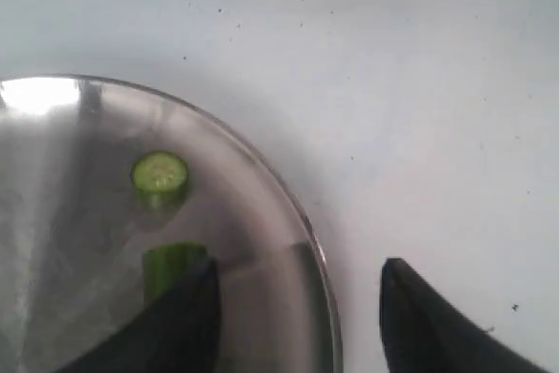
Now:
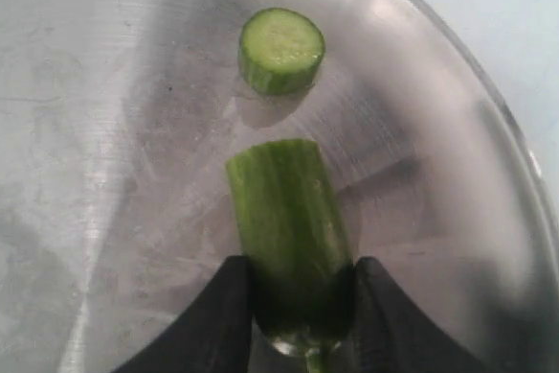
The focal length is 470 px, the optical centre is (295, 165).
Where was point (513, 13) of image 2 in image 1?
[312, 117]
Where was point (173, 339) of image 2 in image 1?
on the gripper
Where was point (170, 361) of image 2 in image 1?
on the gripper
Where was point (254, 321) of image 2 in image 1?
on the gripper
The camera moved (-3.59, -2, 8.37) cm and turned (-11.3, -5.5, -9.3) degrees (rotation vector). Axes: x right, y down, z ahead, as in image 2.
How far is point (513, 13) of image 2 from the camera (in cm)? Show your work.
Same point in image 1: (312, 117)
Lens distortion: small
With the camera's turn undone = (312, 117) rotated by (11.3, 5.5, 9.3) degrees = (375, 27)
Parallax in x = 375 - 513 = -138 px
Pixels from centre = 375 - 295 = 80 px
Depth = (focal length * move right - pixels from centre * move ahead) / parallax = (470 * (-3.59) - 80 * 8.37) / (-138) = (-1687.3 - 669.6) / (-138) = -2356.9 / (-138) = 17.1 cm
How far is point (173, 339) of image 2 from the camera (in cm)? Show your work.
Same point in image 1: it moves with the camera, so can't triangulate
Estimated depth ≈ 7.9 cm
